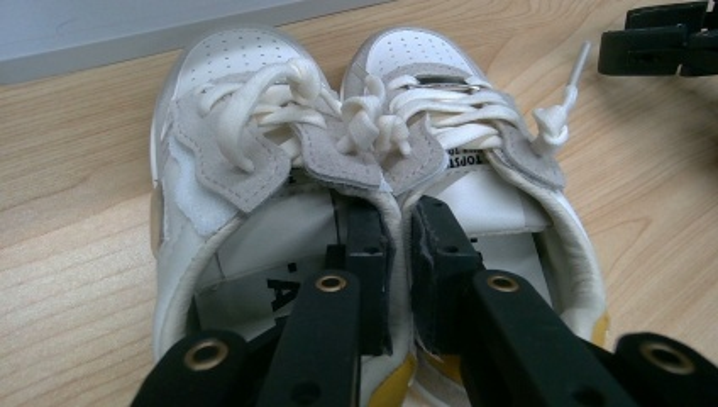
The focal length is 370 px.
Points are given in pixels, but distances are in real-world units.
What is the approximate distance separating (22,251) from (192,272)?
10.2 cm

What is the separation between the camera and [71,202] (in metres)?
0.14

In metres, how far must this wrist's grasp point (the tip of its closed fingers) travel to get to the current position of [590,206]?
0.14

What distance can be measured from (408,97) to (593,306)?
0.07m

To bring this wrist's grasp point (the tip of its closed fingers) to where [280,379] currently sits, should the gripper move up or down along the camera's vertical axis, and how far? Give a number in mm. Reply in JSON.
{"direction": "down", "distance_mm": 16}

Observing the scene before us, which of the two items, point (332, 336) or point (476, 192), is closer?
point (332, 336)

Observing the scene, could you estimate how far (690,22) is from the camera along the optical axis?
0.22 metres

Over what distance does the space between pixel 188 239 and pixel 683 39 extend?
250mm

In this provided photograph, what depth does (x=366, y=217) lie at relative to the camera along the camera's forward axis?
8.7cm

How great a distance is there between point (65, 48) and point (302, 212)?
6.00 inches

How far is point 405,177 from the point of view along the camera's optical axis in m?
0.09

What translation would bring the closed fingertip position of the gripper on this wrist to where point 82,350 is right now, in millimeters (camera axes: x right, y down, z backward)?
(-104, 43, -11)

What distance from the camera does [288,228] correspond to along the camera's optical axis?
89mm

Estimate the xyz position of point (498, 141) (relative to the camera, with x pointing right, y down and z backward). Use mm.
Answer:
(38, -17, -100)

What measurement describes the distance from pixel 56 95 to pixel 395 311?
17.6 cm

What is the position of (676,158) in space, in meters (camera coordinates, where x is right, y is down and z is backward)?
(0.189, -0.027, -0.217)

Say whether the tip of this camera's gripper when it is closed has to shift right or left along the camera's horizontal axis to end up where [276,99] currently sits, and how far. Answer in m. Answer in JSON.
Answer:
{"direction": "left", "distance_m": 0.030}

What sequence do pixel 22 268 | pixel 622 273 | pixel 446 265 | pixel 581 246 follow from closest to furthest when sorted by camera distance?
pixel 446 265
pixel 581 246
pixel 22 268
pixel 622 273

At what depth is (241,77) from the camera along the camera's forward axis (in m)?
0.12

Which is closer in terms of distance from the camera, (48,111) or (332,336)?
(332,336)

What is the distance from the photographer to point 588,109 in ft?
0.72

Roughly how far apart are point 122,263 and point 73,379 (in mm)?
40

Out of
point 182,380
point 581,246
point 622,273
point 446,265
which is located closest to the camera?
point 182,380

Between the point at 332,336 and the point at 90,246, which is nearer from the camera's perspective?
the point at 332,336

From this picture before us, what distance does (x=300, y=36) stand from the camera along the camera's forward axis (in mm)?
201

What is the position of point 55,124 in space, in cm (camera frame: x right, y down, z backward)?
(-12.9, -3.4, -15.5)

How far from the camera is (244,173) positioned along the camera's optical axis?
0.265 ft
